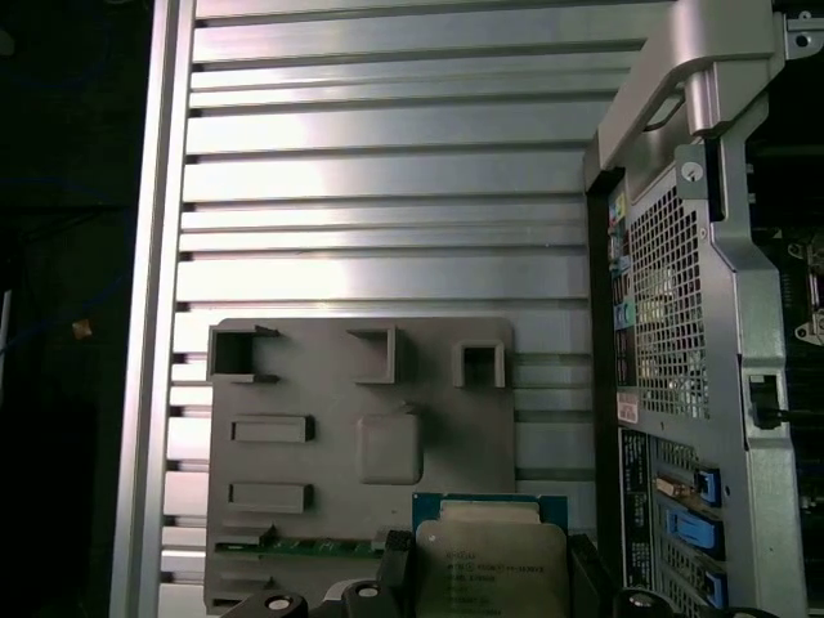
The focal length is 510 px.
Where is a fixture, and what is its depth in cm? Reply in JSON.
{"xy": [362, 439], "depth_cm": 22.1}
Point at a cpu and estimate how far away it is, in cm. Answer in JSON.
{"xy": [489, 555], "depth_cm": 14.1}
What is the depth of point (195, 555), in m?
0.368
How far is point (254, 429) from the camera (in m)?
0.360
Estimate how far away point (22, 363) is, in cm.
126.6
